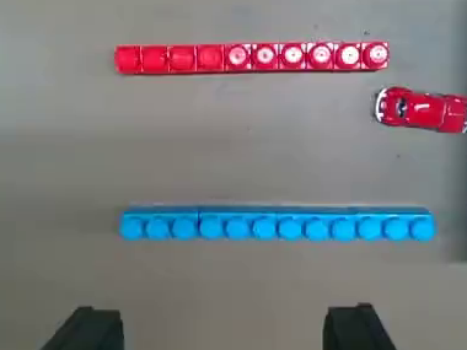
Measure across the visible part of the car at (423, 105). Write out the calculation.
Actual size ≈ 3.9 cm
Opposite edges: (420, 126), (425, 93)
Apparent size = √((425 - 420)² + (126 - 93)²) = 33 px
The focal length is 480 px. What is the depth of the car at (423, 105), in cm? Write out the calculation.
Distance from the camera = focal length · actual size / apparent size = 480 · 3.9 / 33 = 56.7 cm
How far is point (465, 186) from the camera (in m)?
0.60
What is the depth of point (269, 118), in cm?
59.2
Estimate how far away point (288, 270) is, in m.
0.63
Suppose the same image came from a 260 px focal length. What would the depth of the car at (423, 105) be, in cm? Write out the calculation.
Distance from the camera = focal length · actual size / apparent size = 260 · 3.9 / 33 = 30.7 cm
